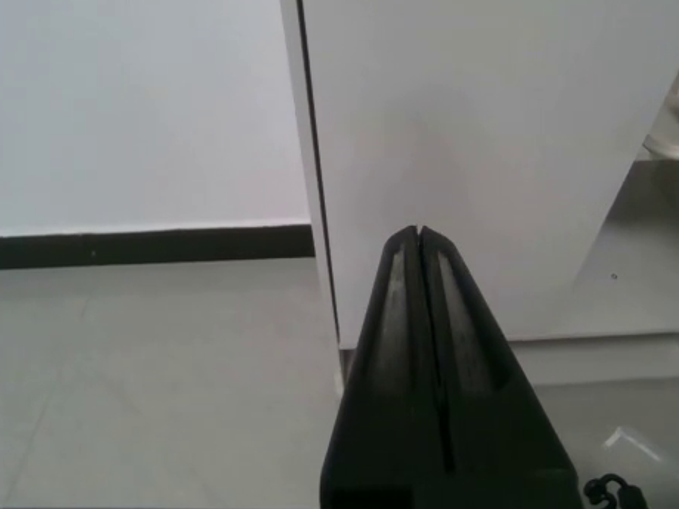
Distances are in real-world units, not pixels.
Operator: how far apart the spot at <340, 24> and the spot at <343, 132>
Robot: 6.7cm.
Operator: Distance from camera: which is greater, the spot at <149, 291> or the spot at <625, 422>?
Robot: The spot at <149, 291>.
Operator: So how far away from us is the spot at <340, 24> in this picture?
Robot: 26.2cm.
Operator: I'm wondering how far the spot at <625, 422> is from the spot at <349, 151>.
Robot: 53.1cm.
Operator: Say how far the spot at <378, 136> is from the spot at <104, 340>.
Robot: 55.8cm.
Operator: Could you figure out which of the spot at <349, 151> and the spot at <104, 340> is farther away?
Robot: The spot at <104, 340>.
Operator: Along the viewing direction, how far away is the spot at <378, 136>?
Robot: 31.4cm.
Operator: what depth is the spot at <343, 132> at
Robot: 31.1cm.
